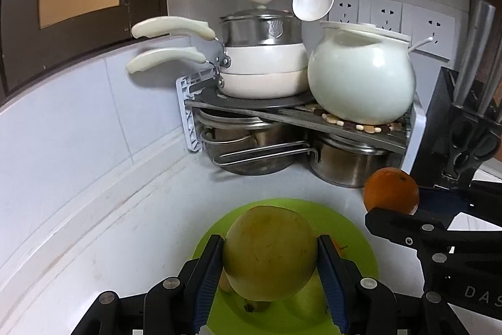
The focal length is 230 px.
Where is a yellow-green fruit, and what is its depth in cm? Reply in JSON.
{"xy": [271, 245], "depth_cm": 9.8}
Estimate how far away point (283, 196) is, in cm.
37.3
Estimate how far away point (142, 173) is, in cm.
38.4
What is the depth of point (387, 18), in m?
0.311
